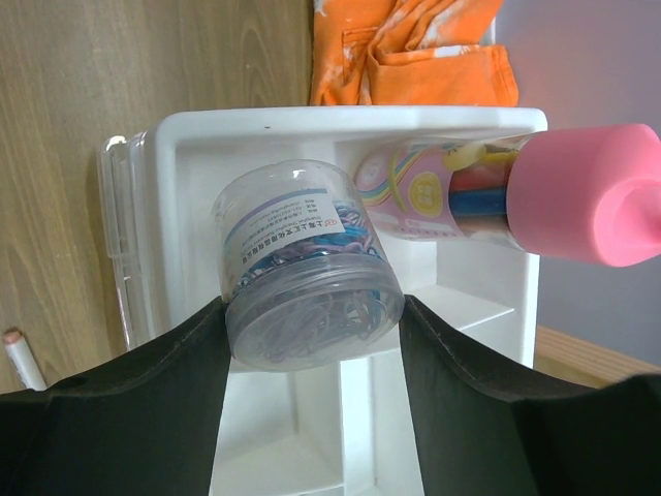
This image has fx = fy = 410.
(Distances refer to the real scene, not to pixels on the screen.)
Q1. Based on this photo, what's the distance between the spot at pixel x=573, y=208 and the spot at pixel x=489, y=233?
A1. ~37 millimeters

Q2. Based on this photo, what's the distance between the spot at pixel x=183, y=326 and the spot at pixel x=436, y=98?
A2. ~366 millimeters

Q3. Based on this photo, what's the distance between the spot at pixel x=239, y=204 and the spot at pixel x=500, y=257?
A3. ~136 millimeters

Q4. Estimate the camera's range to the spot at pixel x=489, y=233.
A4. ~148 millimeters

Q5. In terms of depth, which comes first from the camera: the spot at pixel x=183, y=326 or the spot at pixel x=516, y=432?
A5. the spot at pixel x=516, y=432

